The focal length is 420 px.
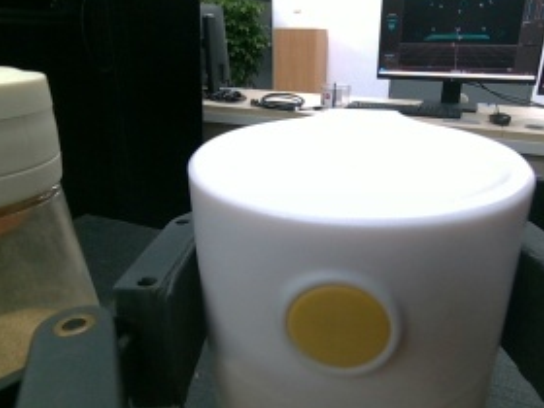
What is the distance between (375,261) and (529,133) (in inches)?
57.09

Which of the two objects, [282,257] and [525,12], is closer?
[282,257]

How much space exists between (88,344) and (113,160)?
160.2 cm

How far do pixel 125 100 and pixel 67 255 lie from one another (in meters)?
1.309

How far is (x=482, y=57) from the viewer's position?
152.7cm

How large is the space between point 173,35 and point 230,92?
0.643 metres

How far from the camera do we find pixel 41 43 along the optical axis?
4.464 ft

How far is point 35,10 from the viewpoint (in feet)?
4.271

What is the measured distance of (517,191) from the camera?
64 mm

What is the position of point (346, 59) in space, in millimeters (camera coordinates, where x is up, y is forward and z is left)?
(1331, 3867, -695)

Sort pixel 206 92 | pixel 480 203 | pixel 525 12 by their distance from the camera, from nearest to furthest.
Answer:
pixel 480 203
pixel 525 12
pixel 206 92

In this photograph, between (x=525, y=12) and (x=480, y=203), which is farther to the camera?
(x=525, y=12)

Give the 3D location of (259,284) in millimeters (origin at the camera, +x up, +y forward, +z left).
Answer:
(-12, 65, 2)

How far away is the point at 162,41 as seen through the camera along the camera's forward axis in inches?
53.55

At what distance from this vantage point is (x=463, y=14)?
4.975 ft

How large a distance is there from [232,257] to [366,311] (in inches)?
0.89

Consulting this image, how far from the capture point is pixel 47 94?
19.4 cm

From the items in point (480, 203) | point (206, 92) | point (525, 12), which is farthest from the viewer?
point (206, 92)

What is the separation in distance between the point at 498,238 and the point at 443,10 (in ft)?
5.784

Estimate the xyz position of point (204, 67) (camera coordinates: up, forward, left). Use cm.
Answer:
(67.7, 213.4, 32.6)

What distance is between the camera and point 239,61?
416.2cm

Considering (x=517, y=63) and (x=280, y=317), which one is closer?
(x=280, y=317)

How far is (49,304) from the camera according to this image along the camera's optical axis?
0.188m
